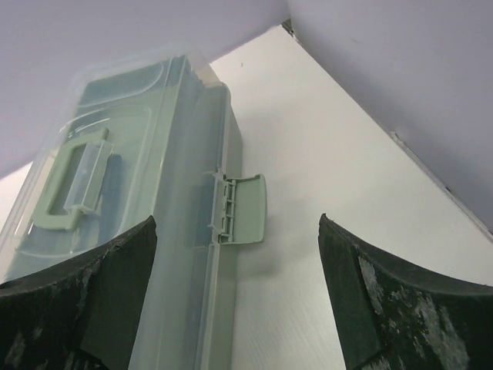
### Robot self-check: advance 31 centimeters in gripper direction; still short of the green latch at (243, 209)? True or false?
False

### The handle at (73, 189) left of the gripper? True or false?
True

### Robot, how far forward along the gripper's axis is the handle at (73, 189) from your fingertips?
About 116 millimeters

